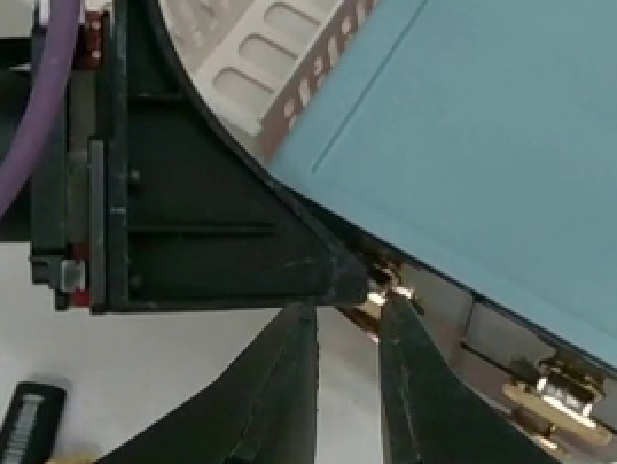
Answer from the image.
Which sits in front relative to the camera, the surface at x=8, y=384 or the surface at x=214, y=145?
The surface at x=214, y=145
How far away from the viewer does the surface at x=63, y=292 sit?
26.5 centimeters
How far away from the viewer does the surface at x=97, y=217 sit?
25.2 centimeters
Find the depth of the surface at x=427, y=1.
31.6 centimeters
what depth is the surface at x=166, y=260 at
26.8 centimeters
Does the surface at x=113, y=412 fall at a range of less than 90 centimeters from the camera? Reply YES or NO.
YES
